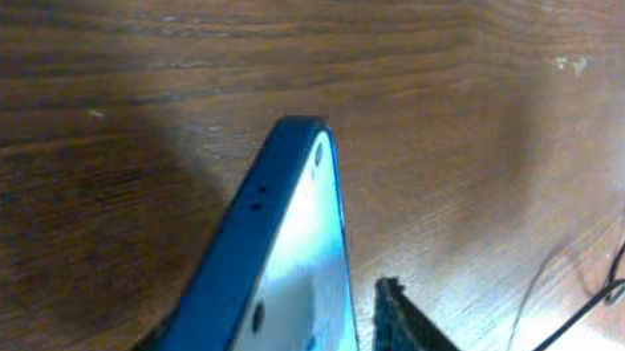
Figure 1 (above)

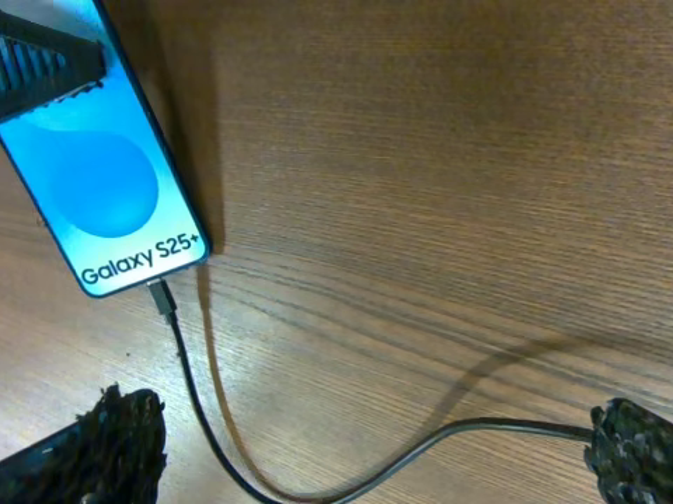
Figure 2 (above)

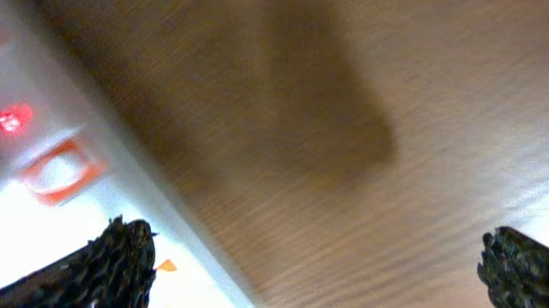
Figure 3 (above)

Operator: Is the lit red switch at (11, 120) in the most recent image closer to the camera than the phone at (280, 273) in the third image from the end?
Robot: No
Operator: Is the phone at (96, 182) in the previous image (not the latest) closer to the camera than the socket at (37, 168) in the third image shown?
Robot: No
